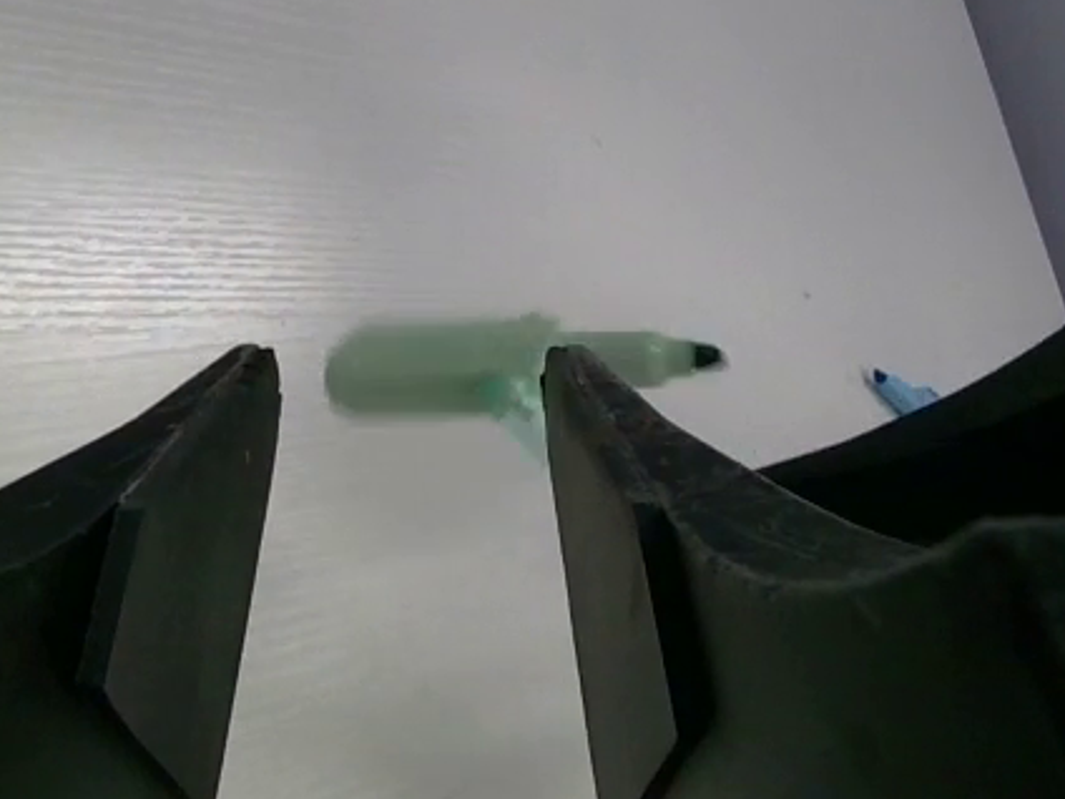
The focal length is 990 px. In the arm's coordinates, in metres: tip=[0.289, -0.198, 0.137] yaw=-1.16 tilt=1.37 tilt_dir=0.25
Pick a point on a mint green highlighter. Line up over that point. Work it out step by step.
Mint green highlighter: pixel (393, 368)
Where the gripper would land: (117, 495)
Offset right in the picture ≈ 0.080 m
Offset up in the picture ≈ 0.047 m
Picture right, in the arm's axes = (cos(yaw), sin(yaw)) = (cos(-1.16), sin(-1.16)) = (0.399, -0.917)
Picture up, in the arm's axes = (-sin(yaw), cos(yaw)) = (0.917, 0.399)
Move = offset right × picture right + offset up × picture up = 0.080 × (0.399, -0.917) + 0.047 × (0.917, 0.399) = (0.075, -0.055) m
New position = tip + move = (0.289, -0.198) + (0.075, -0.055) = (0.364, -0.253) m
Distance to move = √(0.075² + (-0.055)²) = 0.093 m
Lined up before the move (within 0.02 m)? 0.093 ≥ 0.02, so no
